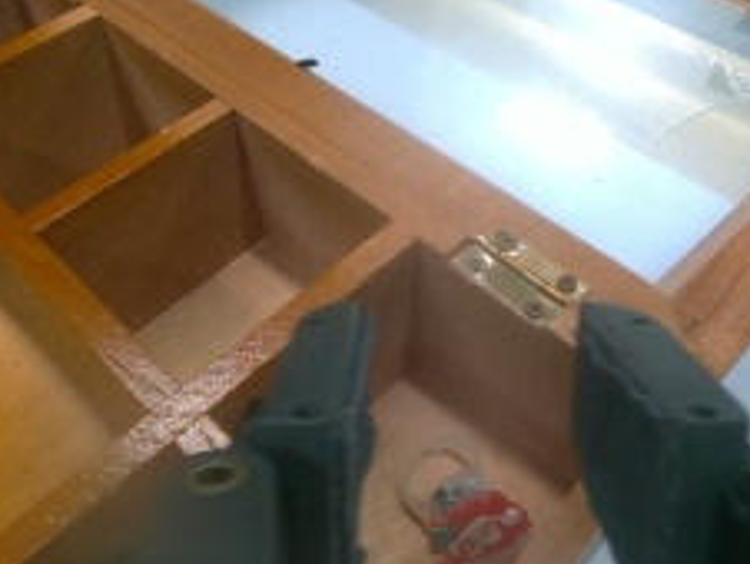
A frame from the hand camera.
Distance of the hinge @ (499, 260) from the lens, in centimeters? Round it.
roughly 15 centimeters

